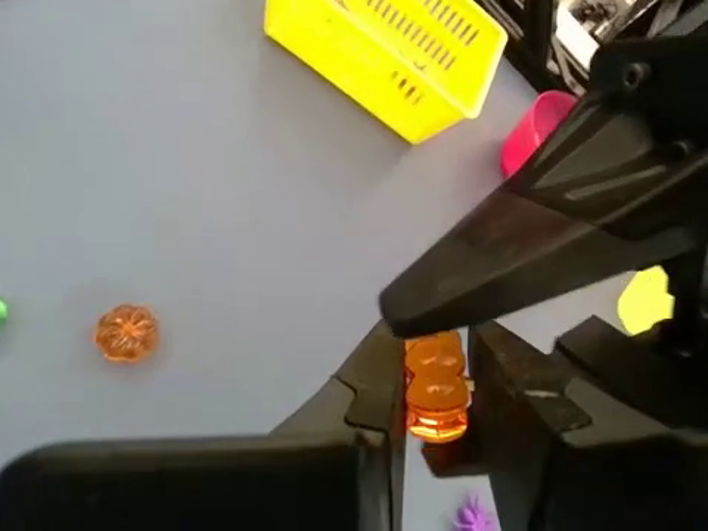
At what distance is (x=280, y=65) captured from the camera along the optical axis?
0.314 m

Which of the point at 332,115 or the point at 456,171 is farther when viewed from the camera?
the point at 456,171

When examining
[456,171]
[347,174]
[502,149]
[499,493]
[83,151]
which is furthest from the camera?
[502,149]

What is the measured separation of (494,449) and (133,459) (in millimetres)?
66

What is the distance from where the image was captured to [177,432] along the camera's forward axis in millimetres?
206

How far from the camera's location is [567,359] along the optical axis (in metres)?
0.127

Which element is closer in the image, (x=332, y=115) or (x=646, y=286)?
(x=332, y=115)

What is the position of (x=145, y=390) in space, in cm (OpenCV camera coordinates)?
(-8.7, 5.2, 20.7)

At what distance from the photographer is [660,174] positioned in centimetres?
7.9

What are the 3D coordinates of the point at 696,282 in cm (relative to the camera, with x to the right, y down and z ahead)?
(8.2, 0.4, 10.9)

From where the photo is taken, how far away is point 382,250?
293 mm

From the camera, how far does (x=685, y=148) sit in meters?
0.084

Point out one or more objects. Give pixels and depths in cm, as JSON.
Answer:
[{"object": "orange pumpkin", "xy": [434, 387], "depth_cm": 9.1}]

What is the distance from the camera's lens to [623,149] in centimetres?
9.4

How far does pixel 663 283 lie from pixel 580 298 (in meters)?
0.060

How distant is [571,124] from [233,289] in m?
0.179

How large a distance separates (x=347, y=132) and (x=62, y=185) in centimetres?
16.6

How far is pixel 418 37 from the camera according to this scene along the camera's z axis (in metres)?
0.365
